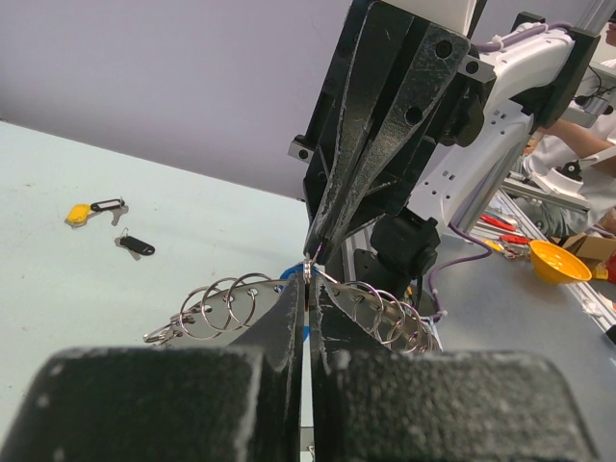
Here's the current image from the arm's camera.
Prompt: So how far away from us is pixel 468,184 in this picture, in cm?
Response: I'd say 48.2 cm.

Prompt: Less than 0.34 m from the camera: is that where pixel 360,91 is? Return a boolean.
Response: true

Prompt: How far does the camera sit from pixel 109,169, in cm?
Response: 65.0 cm.

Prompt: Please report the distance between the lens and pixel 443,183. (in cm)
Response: 48.9 cm from the camera.

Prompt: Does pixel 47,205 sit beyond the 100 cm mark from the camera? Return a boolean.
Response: false

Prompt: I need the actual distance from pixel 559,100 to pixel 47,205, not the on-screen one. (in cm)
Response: It comes to 69.3 cm.

